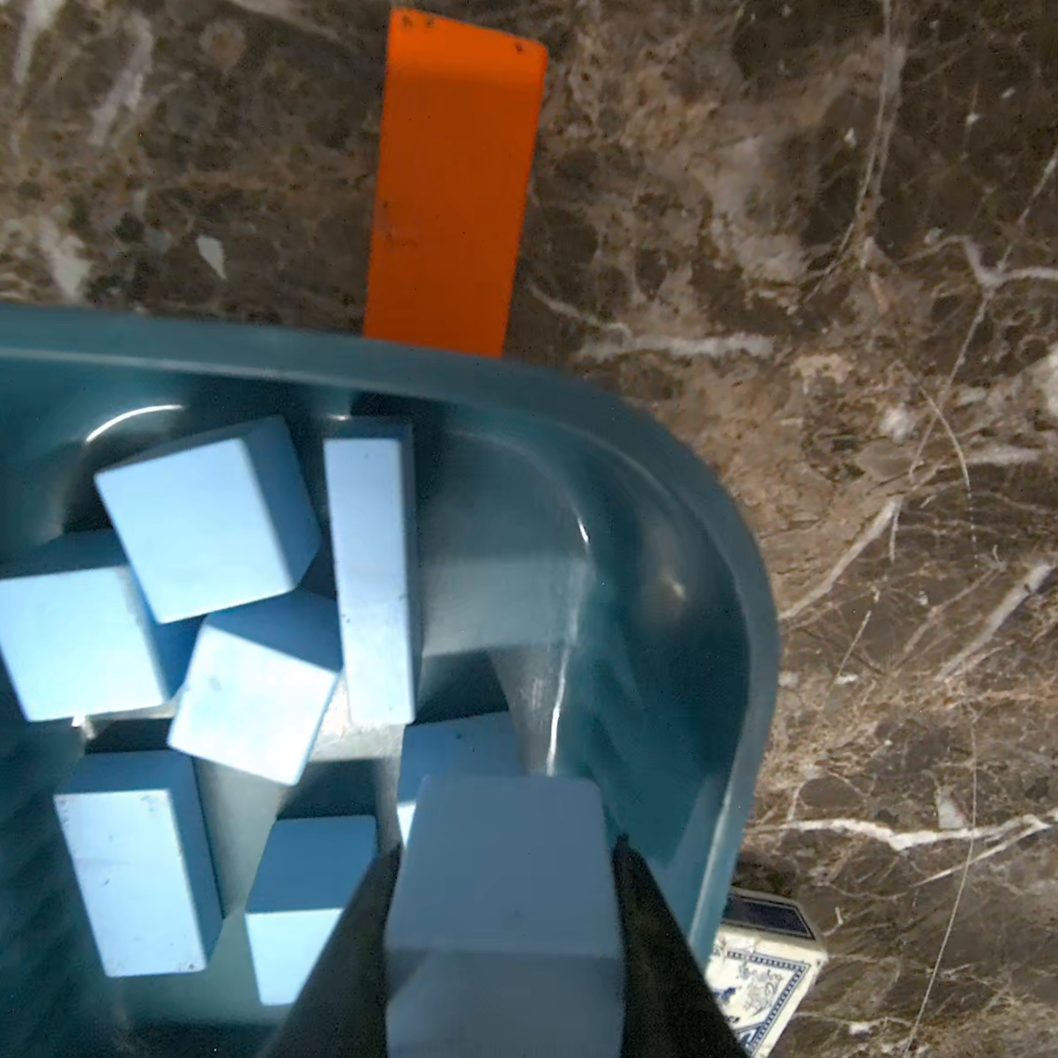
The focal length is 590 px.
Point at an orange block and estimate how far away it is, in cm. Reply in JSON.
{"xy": [463, 75], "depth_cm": 11.0}
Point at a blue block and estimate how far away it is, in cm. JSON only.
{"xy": [211, 509], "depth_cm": 11.3}
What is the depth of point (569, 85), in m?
0.124
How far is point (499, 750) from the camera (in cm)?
15.5
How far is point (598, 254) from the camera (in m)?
0.134
